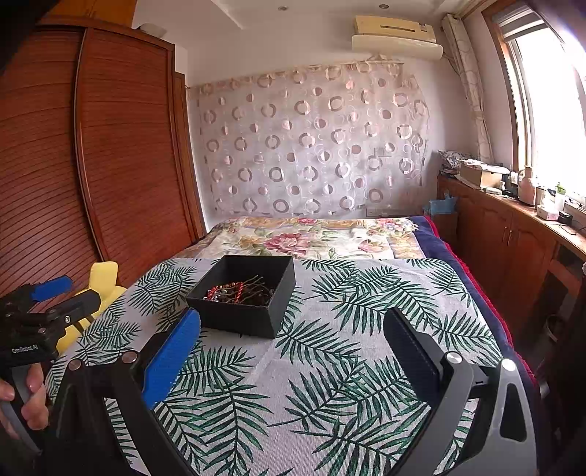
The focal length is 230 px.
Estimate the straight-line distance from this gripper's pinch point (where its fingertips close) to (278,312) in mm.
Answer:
169

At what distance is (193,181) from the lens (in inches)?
85.12

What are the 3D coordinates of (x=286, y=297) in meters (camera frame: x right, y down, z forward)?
(-0.008, 0.074, 0.328)

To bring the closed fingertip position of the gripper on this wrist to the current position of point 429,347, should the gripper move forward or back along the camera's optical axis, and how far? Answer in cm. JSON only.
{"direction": "back", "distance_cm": 6.2}

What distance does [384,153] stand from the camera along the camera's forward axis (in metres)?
1.822

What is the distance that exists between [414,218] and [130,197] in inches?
66.15

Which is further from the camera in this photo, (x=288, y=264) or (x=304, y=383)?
(x=288, y=264)

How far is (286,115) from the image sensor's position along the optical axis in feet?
6.035

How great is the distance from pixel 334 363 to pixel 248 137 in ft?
7.152

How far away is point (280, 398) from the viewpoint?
0.197 m

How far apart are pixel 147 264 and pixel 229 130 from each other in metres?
1.591

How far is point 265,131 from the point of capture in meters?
1.937

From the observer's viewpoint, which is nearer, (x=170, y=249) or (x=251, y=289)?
(x=251, y=289)

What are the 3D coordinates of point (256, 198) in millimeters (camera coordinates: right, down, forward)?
(-362, -495, 2244)

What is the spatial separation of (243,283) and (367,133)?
77.04 inches

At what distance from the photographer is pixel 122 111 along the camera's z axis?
2.348 feet

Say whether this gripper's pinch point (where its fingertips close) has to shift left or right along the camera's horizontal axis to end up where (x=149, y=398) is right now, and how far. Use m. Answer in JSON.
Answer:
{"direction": "left", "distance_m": 0.049}

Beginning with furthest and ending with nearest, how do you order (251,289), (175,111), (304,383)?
(175,111), (251,289), (304,383)

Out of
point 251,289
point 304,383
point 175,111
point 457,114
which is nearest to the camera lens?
point 304,383

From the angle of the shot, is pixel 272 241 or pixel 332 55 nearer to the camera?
pixel 272 241

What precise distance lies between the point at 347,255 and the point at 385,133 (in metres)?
1.399

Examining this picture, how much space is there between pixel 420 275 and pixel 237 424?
362 mm

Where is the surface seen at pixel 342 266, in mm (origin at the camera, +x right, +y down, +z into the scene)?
(96, 36, 423)

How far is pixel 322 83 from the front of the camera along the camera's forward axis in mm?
1647

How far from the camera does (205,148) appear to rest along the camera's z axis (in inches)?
82.18

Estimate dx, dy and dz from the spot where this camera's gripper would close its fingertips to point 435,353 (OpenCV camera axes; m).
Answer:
(0.051, 0.002, -0.066)

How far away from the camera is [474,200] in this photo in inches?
48.06
